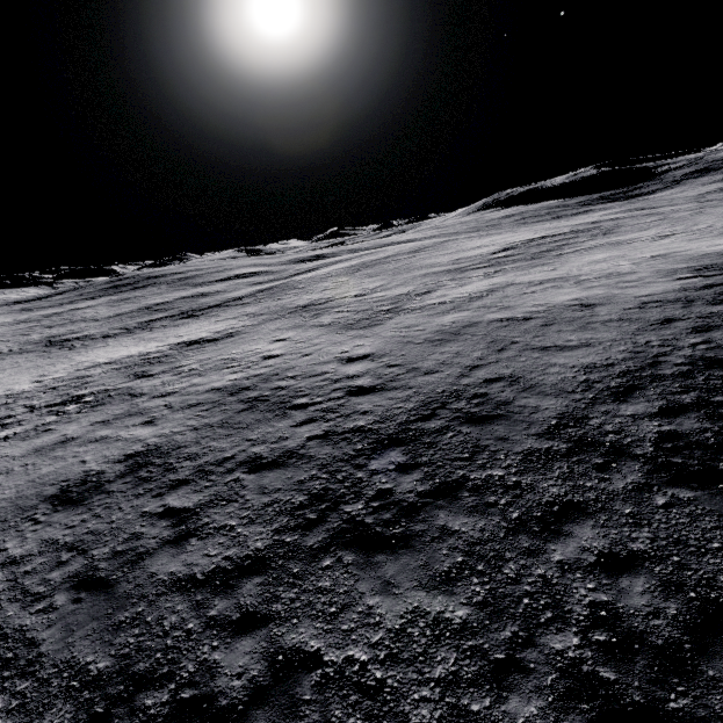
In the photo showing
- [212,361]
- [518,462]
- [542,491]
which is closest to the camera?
[542,491]

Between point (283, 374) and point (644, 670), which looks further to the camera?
point (283, 374)

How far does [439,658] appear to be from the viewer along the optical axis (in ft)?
16.6

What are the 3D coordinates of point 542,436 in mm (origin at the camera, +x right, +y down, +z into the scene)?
(4032, 1681, 8282)

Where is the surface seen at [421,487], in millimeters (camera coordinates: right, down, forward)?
(1273, 2676, 7850)

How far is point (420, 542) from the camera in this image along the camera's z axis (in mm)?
6714

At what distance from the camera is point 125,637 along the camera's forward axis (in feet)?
20.8

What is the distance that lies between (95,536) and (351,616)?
6.83 m

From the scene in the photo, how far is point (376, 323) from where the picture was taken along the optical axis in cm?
1945

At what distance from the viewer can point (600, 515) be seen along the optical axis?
20.6 ft

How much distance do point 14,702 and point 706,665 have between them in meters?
9.75

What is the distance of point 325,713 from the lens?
481 centimetres

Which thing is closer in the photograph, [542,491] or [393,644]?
[393,644]

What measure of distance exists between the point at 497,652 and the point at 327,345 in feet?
47.1

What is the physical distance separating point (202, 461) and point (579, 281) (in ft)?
56.9

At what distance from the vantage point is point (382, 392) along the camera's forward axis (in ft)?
39.3

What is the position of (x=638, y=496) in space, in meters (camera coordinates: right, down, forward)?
(4.79, 2.33, 6.42)

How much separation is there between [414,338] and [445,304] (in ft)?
15.0

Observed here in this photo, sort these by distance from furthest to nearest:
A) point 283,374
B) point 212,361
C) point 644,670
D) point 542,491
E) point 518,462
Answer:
point 212,361 → point 283,374 → point 518,462 → point 542,491 → point 644,670

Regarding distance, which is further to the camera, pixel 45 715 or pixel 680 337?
pixel 680 337

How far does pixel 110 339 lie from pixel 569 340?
138 ft

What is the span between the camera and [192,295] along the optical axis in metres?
59.6

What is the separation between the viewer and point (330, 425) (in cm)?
1098
